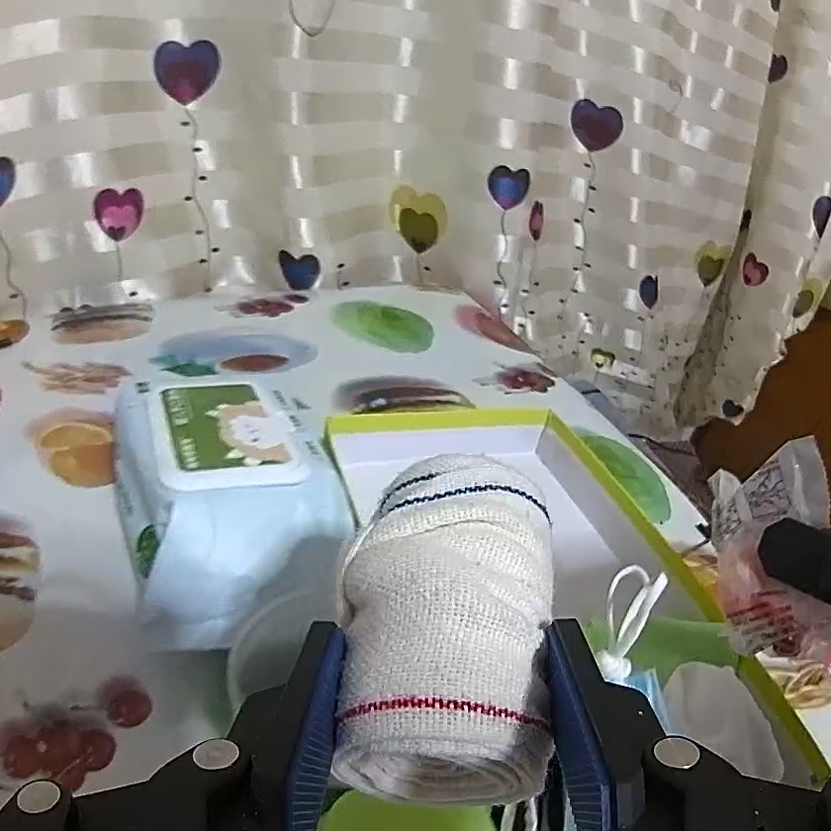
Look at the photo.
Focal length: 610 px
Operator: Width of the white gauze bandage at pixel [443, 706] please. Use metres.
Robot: It measures about 0.038 metres.
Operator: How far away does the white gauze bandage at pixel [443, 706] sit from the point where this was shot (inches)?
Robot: The depth is 3.8 inches.
